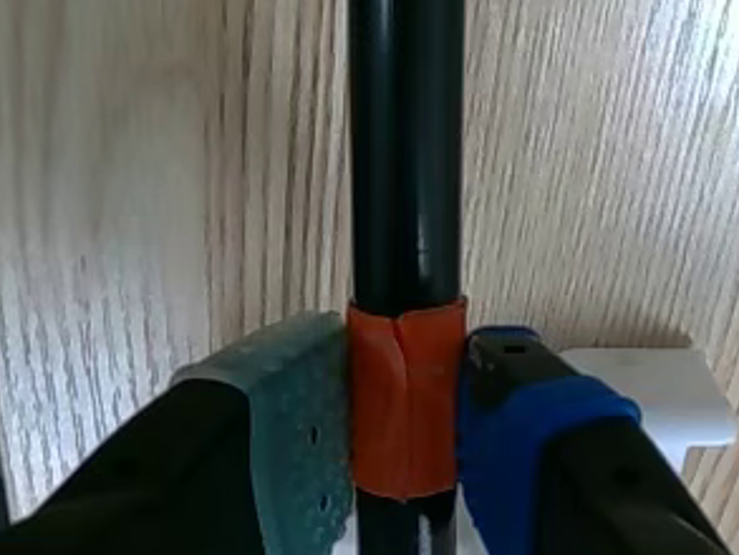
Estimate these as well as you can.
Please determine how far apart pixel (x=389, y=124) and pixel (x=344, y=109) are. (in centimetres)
4.6 centimetres
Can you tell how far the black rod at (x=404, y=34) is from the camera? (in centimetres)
9.8 centimetres
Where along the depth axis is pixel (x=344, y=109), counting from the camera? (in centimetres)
14.5 centimetres
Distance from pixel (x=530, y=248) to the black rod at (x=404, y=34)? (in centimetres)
6.8 centimetres
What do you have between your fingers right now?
A black rod with an orange band
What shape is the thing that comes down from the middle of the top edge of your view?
It is long, straight and cylindrical.
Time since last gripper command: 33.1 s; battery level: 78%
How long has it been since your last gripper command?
33.1 s
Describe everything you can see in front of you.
A long black rod with an orange band wrapped around it runs down the middle of the view, between two dark gripper fingers, one with a grey-green covering and the other with a blue one. Behind them is a pale wood-grain surface, and part of a white object shows to the right of the blue covering.
